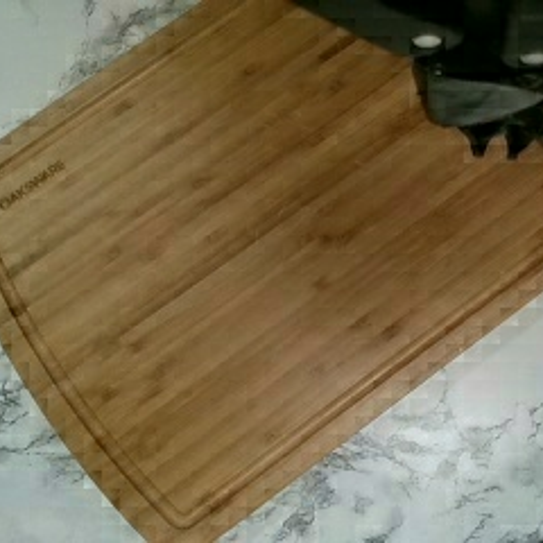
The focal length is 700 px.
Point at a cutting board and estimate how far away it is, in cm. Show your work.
Pixel: (259, 272)
Opposite edges: (132, 52), (396, 400)
Span in the image = sqrt((396 - 132)^2 + (400 - 52)^2) = 437 px
Actual span ≈ 29.8 cm
Depth = focal length * actual span / span in the image = 700 * 29.8 / 437 = 47.7 cm
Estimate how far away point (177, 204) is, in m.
0.455
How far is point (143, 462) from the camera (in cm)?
42.5
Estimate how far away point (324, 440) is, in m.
0.428
